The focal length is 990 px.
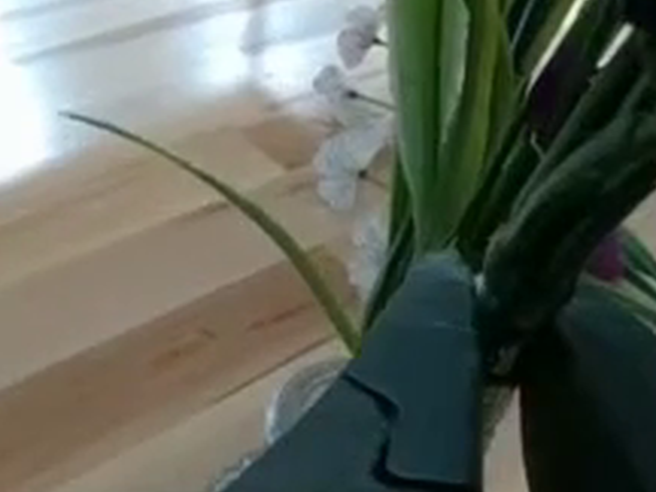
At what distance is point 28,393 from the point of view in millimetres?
325

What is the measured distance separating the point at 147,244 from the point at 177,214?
0.021 m

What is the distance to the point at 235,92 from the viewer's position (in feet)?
1.564

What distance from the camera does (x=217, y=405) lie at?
1.080ft

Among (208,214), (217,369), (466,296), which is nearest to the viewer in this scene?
(466,296)

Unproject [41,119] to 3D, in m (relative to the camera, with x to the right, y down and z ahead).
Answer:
(-0.125, -0.056, 0.441)

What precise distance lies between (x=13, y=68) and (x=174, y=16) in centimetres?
9.5

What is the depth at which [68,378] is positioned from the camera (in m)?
0.331

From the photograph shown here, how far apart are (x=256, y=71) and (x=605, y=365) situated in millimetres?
432

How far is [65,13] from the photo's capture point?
517 millimetres

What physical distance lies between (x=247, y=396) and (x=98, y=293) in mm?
71

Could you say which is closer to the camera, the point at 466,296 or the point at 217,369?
the point at 466,296

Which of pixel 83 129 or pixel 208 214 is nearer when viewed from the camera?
pixel 208 214

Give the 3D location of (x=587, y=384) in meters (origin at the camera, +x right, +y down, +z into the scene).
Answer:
(0.021, 0.011, 0.078)

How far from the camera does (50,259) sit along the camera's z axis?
1.224ft

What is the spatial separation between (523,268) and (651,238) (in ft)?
1.153

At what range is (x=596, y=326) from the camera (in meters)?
0.085

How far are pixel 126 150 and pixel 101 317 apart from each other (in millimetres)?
101

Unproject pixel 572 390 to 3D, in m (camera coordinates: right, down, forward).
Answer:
(0.020, 0.012, 0.082)

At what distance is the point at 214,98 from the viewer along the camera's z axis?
47.0 centimetres

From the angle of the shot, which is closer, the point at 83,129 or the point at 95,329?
the point at 95,329

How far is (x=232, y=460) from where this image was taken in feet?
1.026

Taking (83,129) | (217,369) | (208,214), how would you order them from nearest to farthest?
(217,369) → (208,214) → (83,129)
